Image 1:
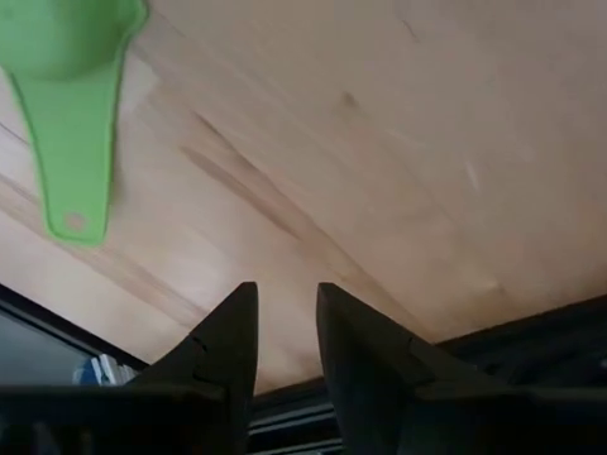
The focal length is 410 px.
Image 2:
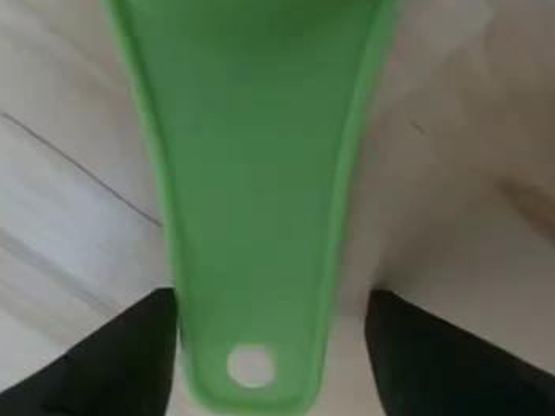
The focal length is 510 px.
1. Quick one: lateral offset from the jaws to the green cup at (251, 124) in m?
0.006 m left
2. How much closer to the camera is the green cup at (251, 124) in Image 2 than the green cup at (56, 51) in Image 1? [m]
0.035 m
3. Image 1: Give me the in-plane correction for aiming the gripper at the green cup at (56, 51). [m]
0.069 m left, 0.062 m up
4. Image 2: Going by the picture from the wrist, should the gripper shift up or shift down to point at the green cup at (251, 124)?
up
